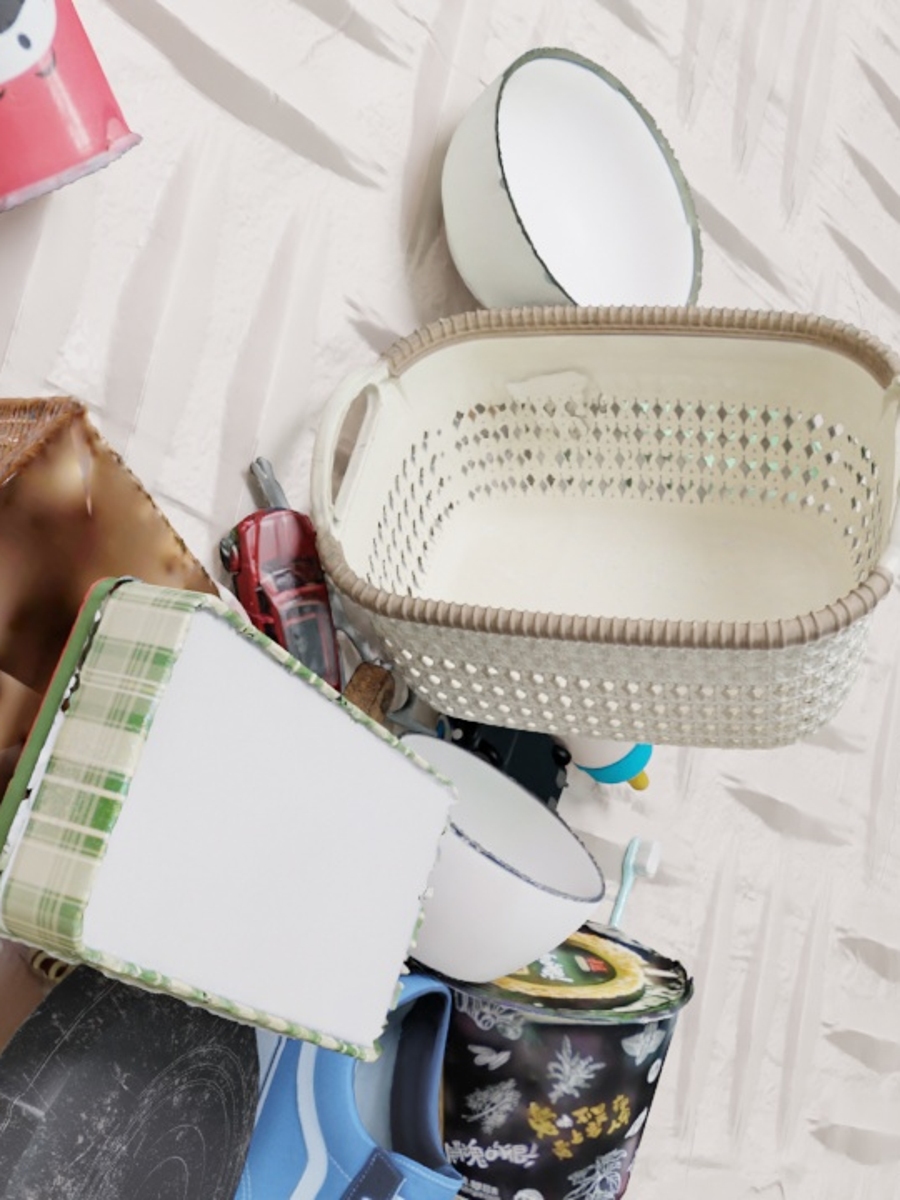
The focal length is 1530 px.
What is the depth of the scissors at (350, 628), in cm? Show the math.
Opposite edges: (248, 465), (429, 734)
Physical size across the view ~ 15.2 cm
Apparent size = sqrt((429 - 248)**2 + (734 - 465)**2) = 324 px
Distance from the camera = focal length * physical size / apparent size = 1530 * 15.2 / 324 = 71.8 cm
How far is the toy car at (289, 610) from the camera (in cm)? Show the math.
Opposite edges: (287, 508), (330, 686)
Physical size across the view ~ 8.0 cm
Apparent size = sqrt((330 - 287)**2 + (686 - 508)**2) = 183 px
Distance from the camera = focal length * physical size / apparent size = 1530 * 8.0 / 183 = 66.9 cm
